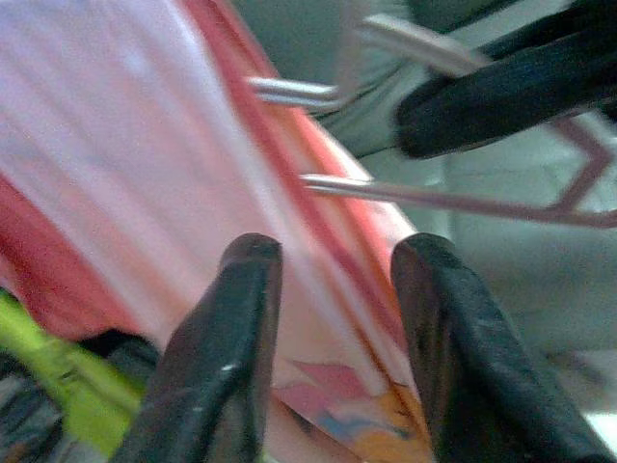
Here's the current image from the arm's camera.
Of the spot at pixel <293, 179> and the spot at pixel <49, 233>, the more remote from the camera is the spot at pixel <49, 233>.
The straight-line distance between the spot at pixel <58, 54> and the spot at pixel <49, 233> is 5 in.
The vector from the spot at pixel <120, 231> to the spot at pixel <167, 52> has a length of 4 in.
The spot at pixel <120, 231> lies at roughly 8 in from the camera.
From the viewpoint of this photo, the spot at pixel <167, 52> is 6 in away.
